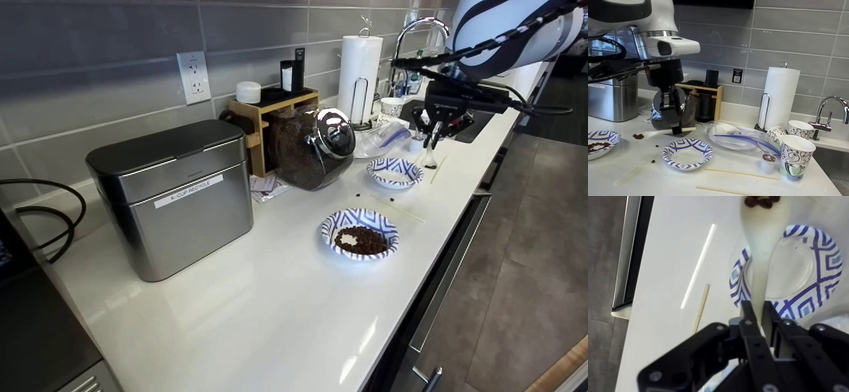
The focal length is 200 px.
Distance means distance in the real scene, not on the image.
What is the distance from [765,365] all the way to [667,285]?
24.4 cm

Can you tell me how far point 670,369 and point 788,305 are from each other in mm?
264

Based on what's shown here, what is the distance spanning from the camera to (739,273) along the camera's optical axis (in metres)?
0.255

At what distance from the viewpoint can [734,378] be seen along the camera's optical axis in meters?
0.084

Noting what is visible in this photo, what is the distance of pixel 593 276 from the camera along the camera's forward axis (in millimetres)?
1257

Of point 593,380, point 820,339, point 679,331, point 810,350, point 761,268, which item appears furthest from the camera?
point 593,380

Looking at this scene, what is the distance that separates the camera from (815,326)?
0.403 feet

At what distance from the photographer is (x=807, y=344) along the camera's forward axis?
0.098 metres

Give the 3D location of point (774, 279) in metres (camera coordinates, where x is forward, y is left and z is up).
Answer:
(0.304, -0.086, 0.022)

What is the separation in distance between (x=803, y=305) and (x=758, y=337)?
229 millimetres

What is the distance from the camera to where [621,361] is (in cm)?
39.9

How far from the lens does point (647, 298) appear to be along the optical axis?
314 millimetres

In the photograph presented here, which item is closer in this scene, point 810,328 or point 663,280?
point 810,328

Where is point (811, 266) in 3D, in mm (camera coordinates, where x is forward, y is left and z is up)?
(292, -136, 41)

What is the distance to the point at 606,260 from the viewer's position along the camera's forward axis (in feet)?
3.952

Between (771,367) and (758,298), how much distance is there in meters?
0.092

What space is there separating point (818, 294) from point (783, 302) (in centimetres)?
5.2

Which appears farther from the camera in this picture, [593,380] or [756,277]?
[593,380]

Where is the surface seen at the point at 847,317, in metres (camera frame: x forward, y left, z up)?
(0.326, -0.211, -0.038)

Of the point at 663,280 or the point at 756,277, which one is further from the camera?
the point at 663,280

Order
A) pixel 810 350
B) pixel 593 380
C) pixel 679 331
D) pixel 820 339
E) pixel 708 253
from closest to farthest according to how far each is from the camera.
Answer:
1. pixel 810 350
2. pixel 820 339
3. pixel 708 253
4. pixel 679 331
5. pixel 593 380

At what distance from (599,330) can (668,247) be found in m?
1.517

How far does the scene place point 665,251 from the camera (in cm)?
27.1
